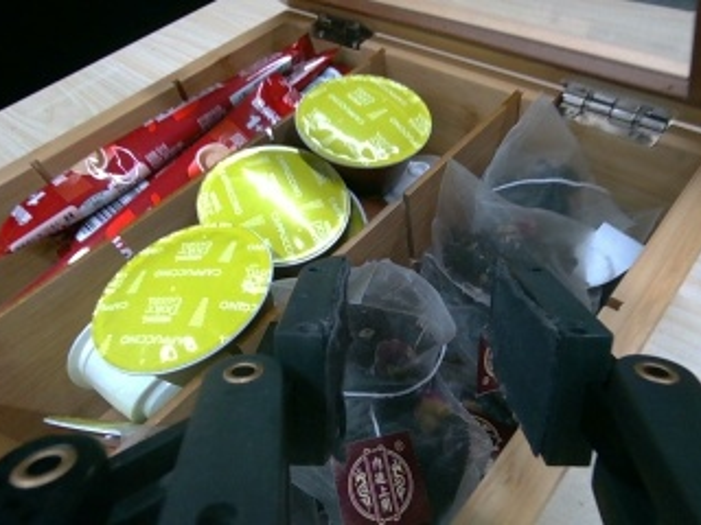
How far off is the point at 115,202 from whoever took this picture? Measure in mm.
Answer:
187 millimetres
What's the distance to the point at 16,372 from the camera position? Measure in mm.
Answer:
162 millimetres
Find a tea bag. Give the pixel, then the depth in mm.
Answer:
397,329, 125 millimetres
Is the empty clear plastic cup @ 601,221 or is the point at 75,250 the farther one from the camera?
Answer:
no empty clear plastic cup visible
